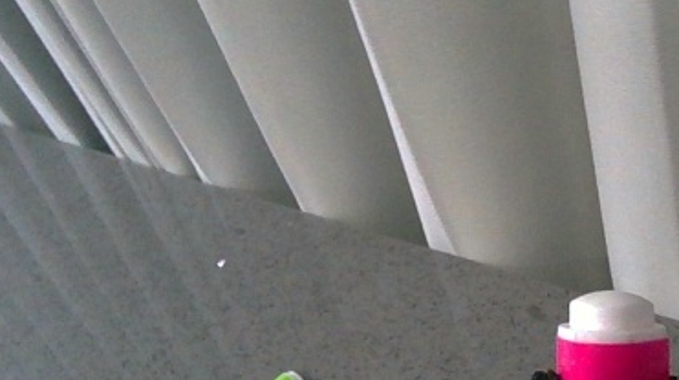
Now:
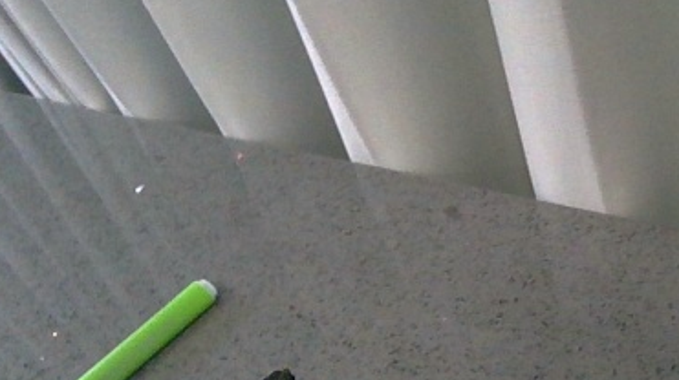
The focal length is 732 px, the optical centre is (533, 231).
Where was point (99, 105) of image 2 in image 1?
[179, 169]
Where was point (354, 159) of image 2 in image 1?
[433, 247]
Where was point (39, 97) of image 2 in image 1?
[120, 157]
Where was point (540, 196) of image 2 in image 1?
hidden
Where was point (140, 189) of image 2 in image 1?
[221, 263]
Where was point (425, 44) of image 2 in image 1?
[515, 148]
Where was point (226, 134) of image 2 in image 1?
[304, 209]
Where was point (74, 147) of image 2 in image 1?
[154, 213]
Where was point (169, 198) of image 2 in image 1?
[250, 275]
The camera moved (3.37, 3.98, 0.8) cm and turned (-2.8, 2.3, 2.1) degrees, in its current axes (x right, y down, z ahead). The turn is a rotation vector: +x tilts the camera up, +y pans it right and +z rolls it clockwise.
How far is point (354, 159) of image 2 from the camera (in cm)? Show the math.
Match in image 1: (433, 247)
Lens distortion: small
With the camera's turn undone = (433, 247) rotated by (2.8, -2.3, -2.1) degrees = (403, 215)
Disparity in y = 215 - 159 = 56 px
Pixels from centre = 215 - 231 = -16 px
Depth = (focal length · move down - pixels from centre · move ahead) / disparity = (732 · 3.98 - (-16) · 0.8) / 56 = (2913.36 - (-12.8)) / 56 = 2926.16 / 56 = 52.3 cm
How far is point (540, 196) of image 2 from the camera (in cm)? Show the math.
Match in image 1: hidden, so can't triangulate
Depth by eye ≈ 44.6 cm
